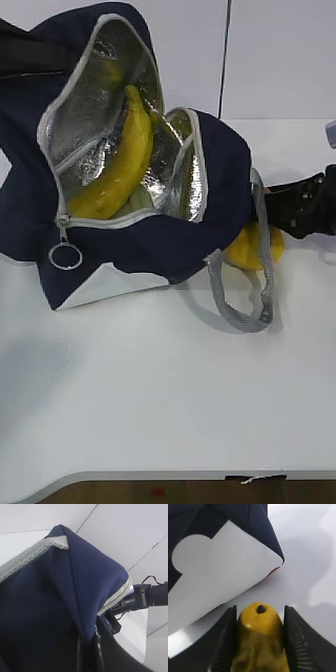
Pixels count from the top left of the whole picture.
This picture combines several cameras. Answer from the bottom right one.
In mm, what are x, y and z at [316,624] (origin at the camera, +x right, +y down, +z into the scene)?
(68, 39, 180)

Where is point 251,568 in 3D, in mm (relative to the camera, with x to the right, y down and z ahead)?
(-1, -24, 205)

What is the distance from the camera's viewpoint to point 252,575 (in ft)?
0.71

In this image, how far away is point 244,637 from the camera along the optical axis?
0.10 m

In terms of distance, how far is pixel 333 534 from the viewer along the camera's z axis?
10.71 inches

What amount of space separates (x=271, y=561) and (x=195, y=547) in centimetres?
10.6

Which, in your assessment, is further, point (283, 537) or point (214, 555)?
point (283, 537)

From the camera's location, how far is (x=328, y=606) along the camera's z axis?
0.19 metres

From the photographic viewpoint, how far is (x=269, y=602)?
0.735 ft

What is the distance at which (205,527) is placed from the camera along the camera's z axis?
5.49 inches

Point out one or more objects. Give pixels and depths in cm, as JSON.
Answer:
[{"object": "pear", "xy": [260, 633], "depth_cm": 9.8}]

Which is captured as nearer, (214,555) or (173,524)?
(173,524)

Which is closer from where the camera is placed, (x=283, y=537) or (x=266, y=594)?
(x=266, y=594)

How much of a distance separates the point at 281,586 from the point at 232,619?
0.15 meters

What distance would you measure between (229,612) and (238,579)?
10.1 centimetres

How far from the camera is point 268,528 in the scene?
0.645ft

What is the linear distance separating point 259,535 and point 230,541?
36mm

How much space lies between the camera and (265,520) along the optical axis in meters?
0.19
